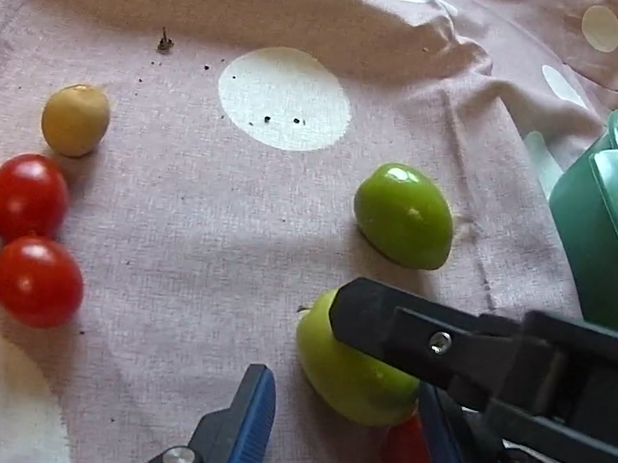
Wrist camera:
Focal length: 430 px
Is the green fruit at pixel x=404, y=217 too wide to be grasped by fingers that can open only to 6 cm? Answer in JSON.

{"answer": false}

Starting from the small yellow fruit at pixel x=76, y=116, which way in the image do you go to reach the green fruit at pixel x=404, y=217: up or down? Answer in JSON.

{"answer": "down"}

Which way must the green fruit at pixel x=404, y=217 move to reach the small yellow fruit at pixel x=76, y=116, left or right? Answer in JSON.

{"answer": "left"}

